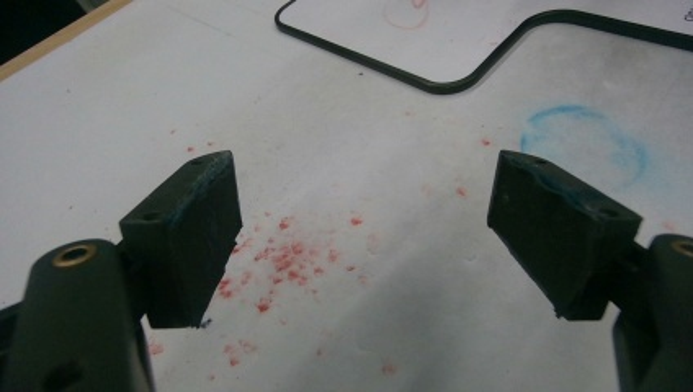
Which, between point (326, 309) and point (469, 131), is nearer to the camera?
point (326, 309)

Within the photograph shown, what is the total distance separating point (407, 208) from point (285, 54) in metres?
0.144

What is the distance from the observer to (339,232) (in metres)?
0.149

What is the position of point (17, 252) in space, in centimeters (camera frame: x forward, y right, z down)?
(18.2, -17.0, 3.0)

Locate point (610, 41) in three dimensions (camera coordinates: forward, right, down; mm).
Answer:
(176, 133, -77)

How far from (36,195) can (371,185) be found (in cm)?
19.8

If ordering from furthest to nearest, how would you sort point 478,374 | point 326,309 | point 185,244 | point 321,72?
point 321,72 → point 326,309 → point 478,374 → point 185,244

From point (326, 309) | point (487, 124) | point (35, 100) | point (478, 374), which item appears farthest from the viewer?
point (35, 100)

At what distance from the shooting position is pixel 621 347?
0.216 feet

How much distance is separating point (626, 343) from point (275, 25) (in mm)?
263

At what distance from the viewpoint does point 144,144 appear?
211mm

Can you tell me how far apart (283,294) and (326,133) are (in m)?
0.085

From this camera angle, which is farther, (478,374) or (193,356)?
(193,356)

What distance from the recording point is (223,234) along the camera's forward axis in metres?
0.095

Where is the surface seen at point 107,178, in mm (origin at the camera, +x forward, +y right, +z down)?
(200, -136, -9)

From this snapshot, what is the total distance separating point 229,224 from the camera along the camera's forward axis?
0.099 meters

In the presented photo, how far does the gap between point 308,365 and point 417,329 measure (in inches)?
1.57

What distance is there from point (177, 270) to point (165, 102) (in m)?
0.194

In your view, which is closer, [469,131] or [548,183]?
[548,183]

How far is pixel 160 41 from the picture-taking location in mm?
280

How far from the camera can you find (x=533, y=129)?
0.514ft

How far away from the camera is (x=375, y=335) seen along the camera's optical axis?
0.404 feet

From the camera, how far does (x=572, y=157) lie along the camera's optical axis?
0.145 m
